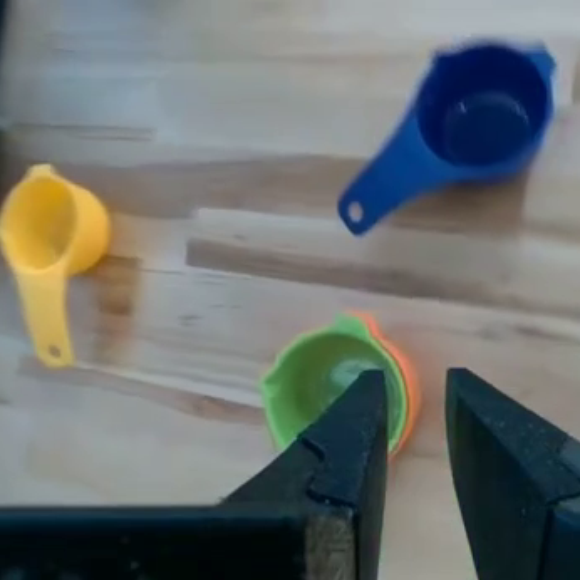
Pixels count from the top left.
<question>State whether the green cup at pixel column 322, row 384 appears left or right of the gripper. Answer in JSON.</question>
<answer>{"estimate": "left"}</answer>
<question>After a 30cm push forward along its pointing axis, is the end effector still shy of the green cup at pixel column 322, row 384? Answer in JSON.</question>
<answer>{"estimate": false}</answer>
